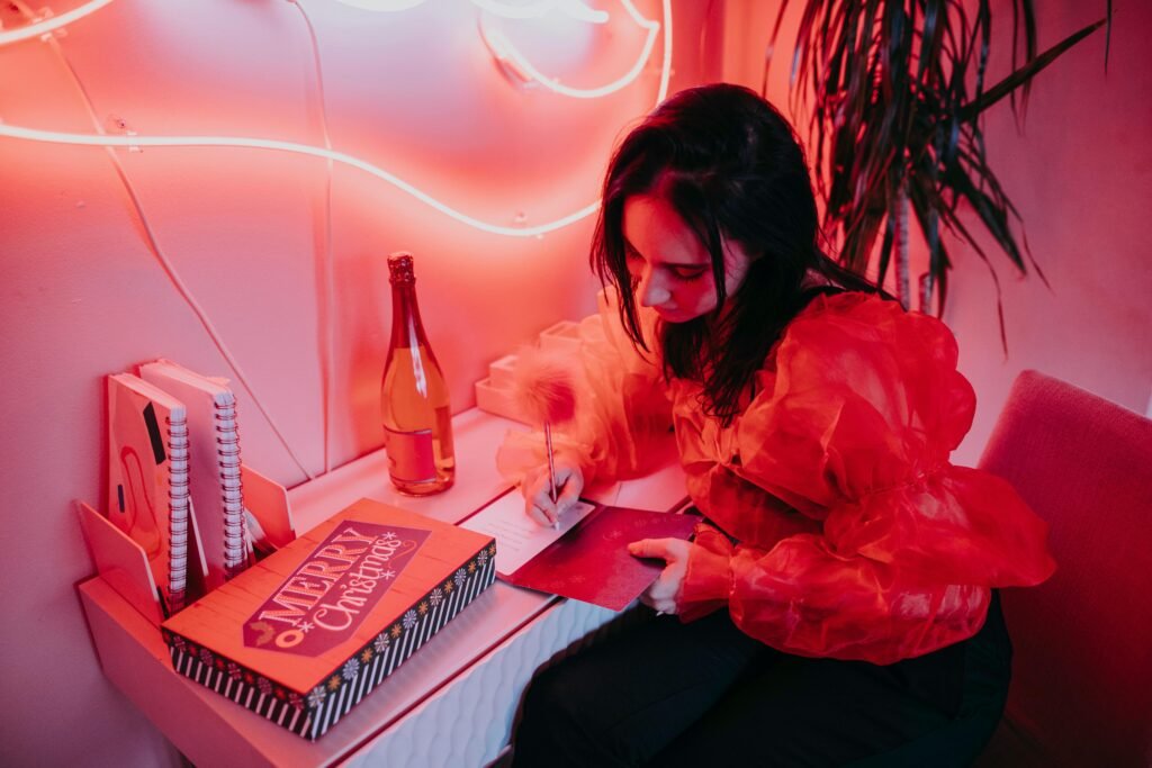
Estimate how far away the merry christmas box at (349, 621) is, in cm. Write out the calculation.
Opposite edges: (219, 695), (473, 531)
Real size: about 33.8 cm
Size in the image = sqrt((473 - 219)^2 + (695 - 531)^2) = 302 px
Focal length: about 700 px
Distance from the camera = focal length * real size / size in the image = 700 * 33.8 / 302 = 78.3 cm
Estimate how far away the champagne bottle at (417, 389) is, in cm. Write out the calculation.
Opposite edges: (399, 253), (425, 495)
Real size: about 38.8 cm
Size in the image = sqrt((425 - 399)^2 + (495 - 253)^2) = 243 px
Distance from the camera = focal length * real size / size in the image = 700 * 38.8 / 243 = 111.8 cm
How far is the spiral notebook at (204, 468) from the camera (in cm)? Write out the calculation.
Opposite edges: (164, 359), (238, 573)
Real size: about 27.5 cm
Size in the image = sqrt((238 - 164)^2 + (573 - 359)^2) = 226 px
Distance from the camera = focal length * real size / size in the image = 700 * 27.5 / 226 = 85.2 cm
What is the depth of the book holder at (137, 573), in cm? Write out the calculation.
Opposite edges: (95, 574), (294, 530)
Real size: about 25.9 cm
Size in the image = sqrt((294 - 95)^2 + (574 - 530)^2) = 204 px
Distance from the camera = focal length * real size / size in the image = 700 * 25.9 / 204 = 88.9 cm
